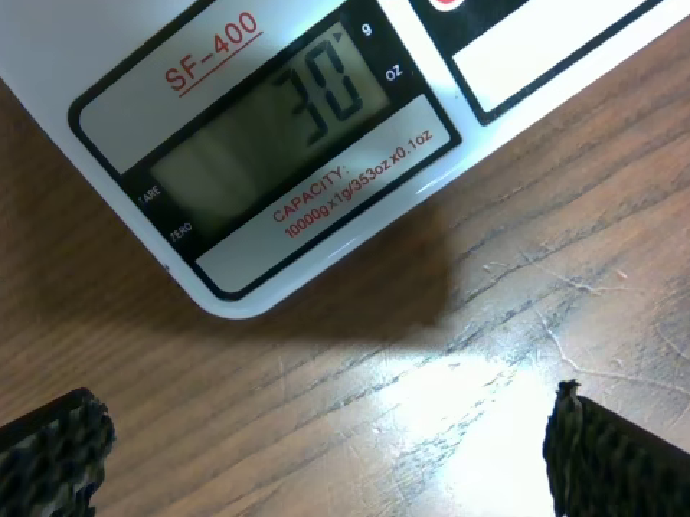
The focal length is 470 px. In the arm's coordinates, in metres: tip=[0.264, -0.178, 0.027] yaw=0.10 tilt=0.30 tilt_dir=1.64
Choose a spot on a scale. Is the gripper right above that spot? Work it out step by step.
Scale: at (262, 120)
Going straight down, the gripper lands at: (326, 356)
Gap right in the picture: about -0.015 m
Gap up in the picture: about 0.062 m
Picture right, in the arm's axes = (cos(yaw), sin(yaw)) = (cos(0.10), sin(0.10)) = (0.995, 0.100)
Picture up, in the arm's axes = (-sin(yaw), cos(yaw)) = (-0.100, 0.995)
Move = gap right * picture right + gap up * picture up = -0.015 * (0.995, 0.100) + 0.062 * (-0.100, 0.995) = (-0.021, 0.060) m
Goal = tip + move = (0.264, -0.178) + (-0.021, 0.060) = (0.243, -0.118) m
Distance to move = sqrt((-0.021)^2 + 0.060^2) = 0.064 m
Lined up (within 0.02 m)? 0.064 >= 0.02, so no
